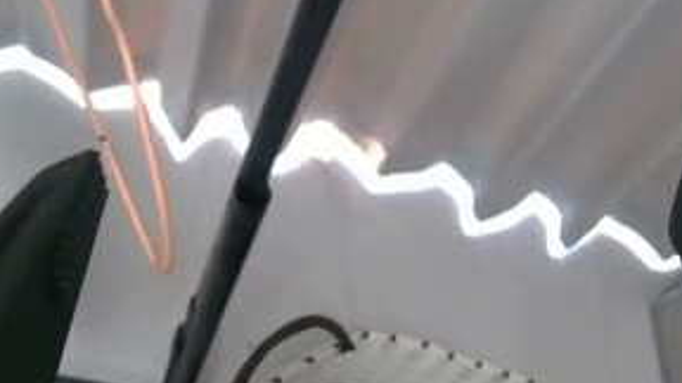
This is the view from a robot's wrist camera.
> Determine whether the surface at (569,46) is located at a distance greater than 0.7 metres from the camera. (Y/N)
Y.
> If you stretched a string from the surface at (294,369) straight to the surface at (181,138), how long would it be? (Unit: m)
Around 0.72 metres, point to point.
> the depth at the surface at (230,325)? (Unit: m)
It's about 1.27 metres away.
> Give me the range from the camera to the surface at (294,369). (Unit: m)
Roughly 0.79 metres.
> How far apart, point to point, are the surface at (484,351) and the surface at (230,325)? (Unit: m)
Approximately 0.47 metres.
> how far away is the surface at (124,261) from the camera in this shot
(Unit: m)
1.27 metres.
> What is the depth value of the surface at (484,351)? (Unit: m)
1.40 metres.
